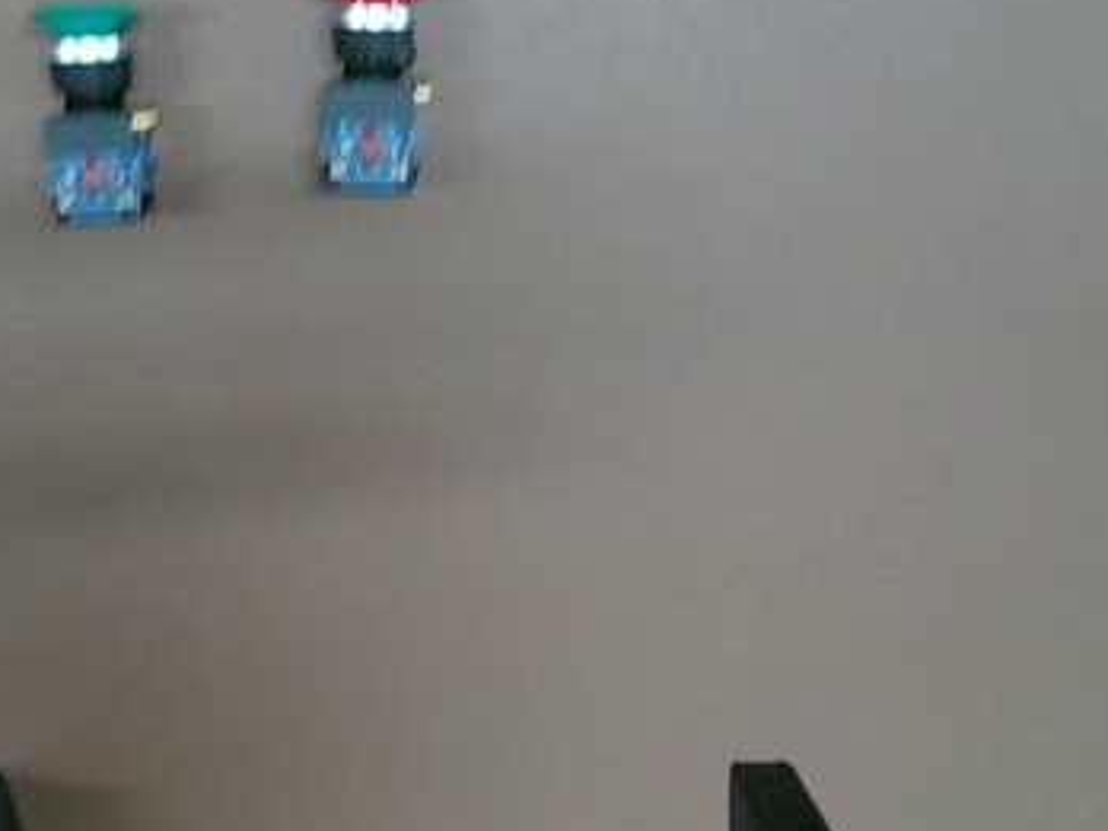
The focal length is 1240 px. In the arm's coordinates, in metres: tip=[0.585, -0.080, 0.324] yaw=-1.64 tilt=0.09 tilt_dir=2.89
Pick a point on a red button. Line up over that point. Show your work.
Red button: at (374, 81)
Where the gripper would land: (427, 320)
Gap right in the image ≈ -0.017 m
Gap up in the image ≈ 0.092 m
Image right, in the arm's axes = (cos(yaw), sin(yaw)) = (cos(-1.64), sin(-1.64)) = (-0.069, -0.998)
Image up, in the arm's axes = (-sin(yaw), cos(yaw)) = (0.998, -0.069)
Move = gap right * image right + gap up * image up = -0.017 * (-0.069, -0.998) + 0.092 * (0.998, -0.069) = (0.093, 0.011) m
New position = tip + move = (0.585, -0.080) + (0.093, 0.011) = (0.678, -0.069) m
Length of the move = sqrt(0.093^2 + 0.011^2) = 0.094 m
Lined up before moving (within 0.02 m)? 0.094 >= 0.02, so no
